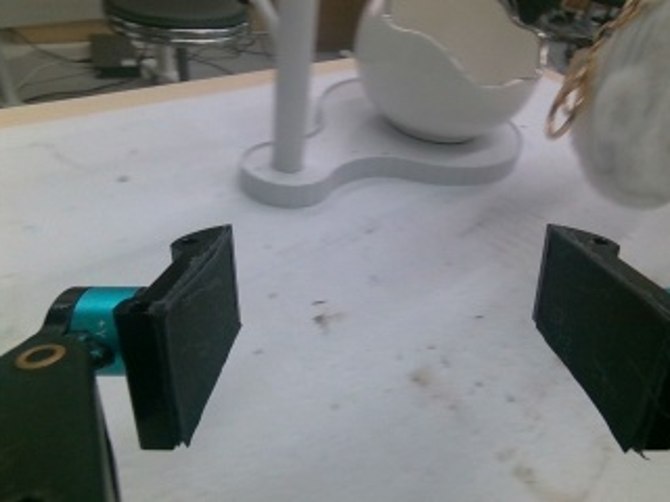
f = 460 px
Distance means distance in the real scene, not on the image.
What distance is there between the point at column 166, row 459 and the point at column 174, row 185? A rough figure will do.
Just about 17 cm.
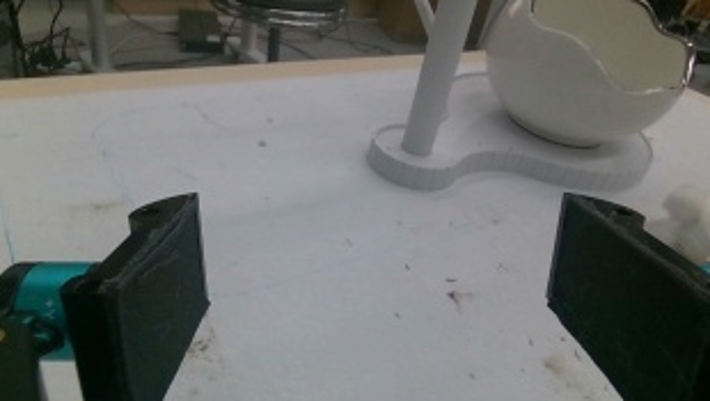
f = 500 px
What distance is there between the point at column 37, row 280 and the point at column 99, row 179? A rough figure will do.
Just about 21 cm.
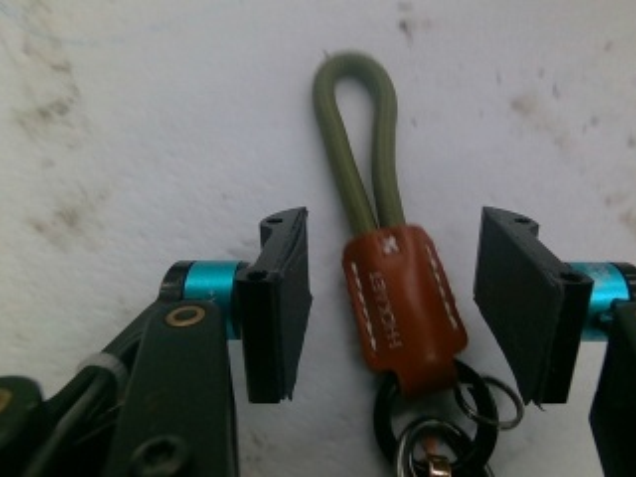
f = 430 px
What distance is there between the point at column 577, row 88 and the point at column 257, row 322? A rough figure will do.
Just about 14 cm.
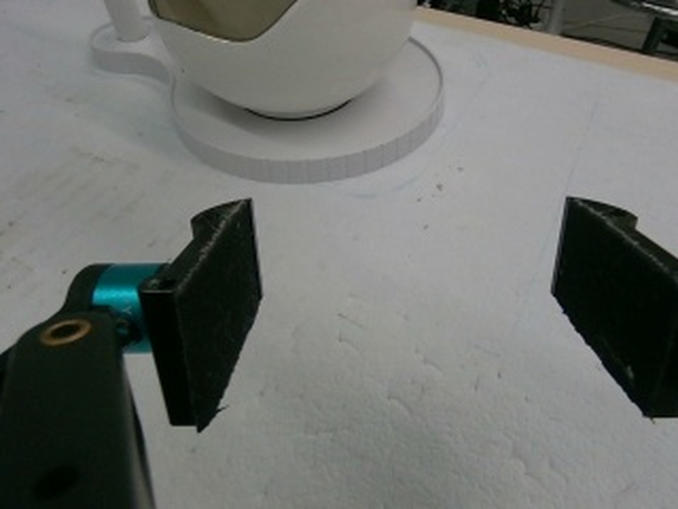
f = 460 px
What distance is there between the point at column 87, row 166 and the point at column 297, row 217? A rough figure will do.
Just about 12 cm.
